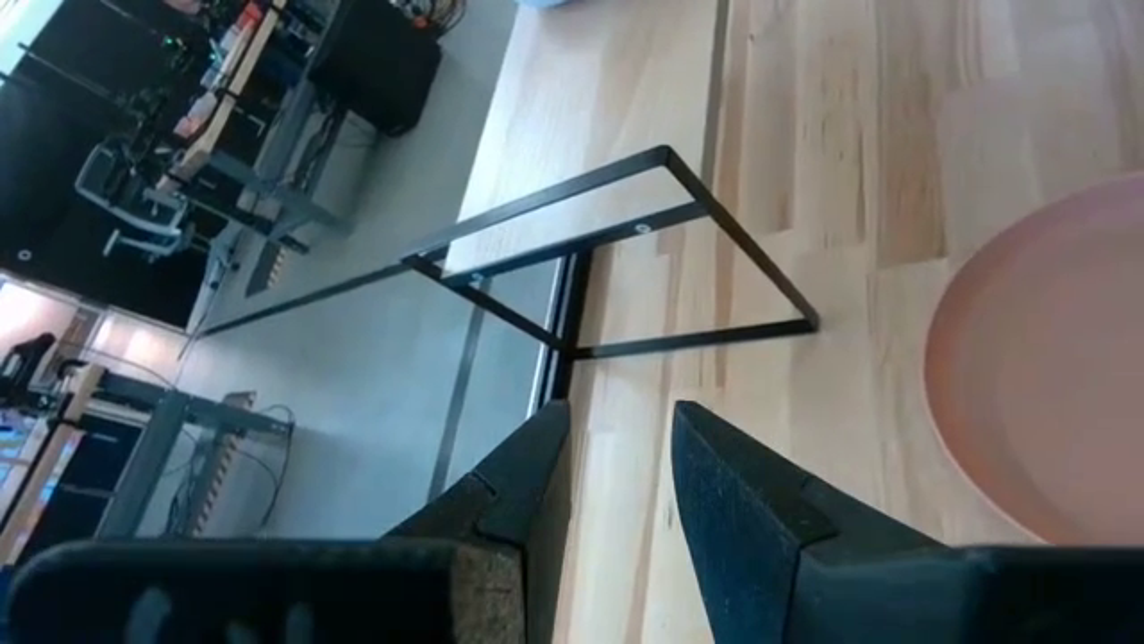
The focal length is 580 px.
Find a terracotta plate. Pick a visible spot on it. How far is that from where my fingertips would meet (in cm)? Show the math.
Where the fingertips would meet: at (629, 428), depth ≈ 11.0 cm
Terracotta plate: at (1034, 351), depth ≈ 28.3 cm
Forward = object depth - fingertip depth = 28.3 - 11.0 = 17.3 cm
Right of the fingertips ≈ 21.6 cm
Down from the fingertips ≈ -0.7 cm
Straight-line distance = √(forward² + right² + down²) = √(17.3² + 21.6² + (-0.7)²) = 27.7 cm
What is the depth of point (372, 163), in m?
3.681
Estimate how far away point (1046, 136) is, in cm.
31.8
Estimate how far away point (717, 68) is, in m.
0.300
